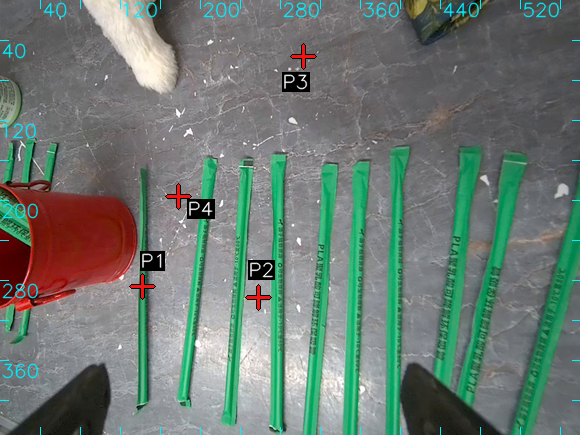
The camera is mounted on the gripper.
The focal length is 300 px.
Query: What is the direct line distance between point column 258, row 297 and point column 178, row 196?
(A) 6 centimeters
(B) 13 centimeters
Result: (B) 13 centimeters
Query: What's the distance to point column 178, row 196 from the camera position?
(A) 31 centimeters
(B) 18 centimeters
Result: (A) 31 centimeters
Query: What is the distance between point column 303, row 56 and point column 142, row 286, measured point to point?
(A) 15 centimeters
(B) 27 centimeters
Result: (B) 27 centimeters
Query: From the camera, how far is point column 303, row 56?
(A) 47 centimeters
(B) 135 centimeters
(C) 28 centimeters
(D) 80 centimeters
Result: (C) 28 centimeters
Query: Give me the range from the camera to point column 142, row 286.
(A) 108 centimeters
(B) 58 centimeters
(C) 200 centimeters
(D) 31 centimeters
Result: (D) 31 centimeters
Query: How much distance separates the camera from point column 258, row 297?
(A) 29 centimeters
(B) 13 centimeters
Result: (A) 29 centimeters
